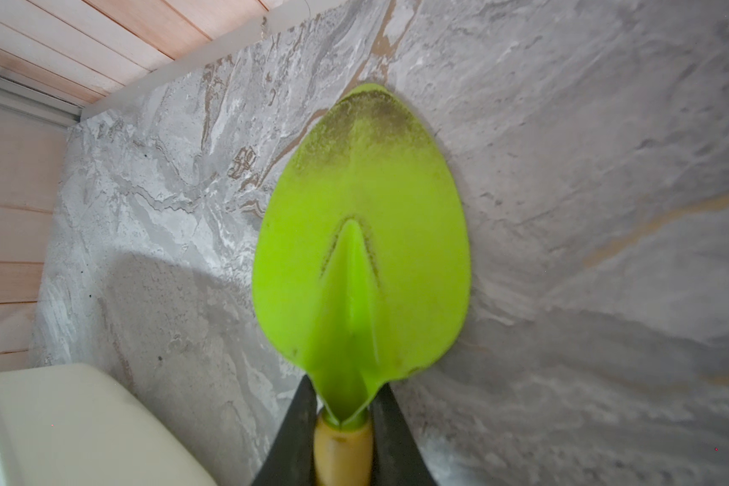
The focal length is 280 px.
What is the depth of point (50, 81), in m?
0.34
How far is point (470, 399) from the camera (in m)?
0.08
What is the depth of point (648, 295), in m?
0.07
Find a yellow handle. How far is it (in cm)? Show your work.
Pixel: (344, 449)
Opposite edges: (313, 447), (373, 447)
Size in pixels = 373 - 313 = 60 px
True size ≈ 1.4 cm
Depth = focal length * true size / size in pixels = 280 * 1.4 / 60 = 6.5 cm
